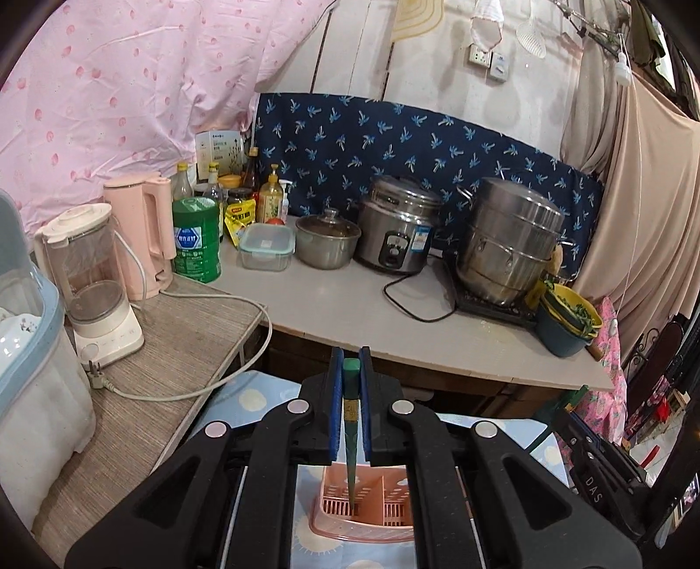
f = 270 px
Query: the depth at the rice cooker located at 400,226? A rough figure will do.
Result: 0.71 m
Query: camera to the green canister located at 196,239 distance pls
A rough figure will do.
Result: 0.51 m
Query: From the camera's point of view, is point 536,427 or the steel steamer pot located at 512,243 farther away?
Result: the steel steamer pot located at 512,243
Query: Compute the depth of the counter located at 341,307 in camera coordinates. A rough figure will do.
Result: 0.62 m
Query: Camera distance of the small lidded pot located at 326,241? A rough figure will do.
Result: 0.69 m
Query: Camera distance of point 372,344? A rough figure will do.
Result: 0.53 m
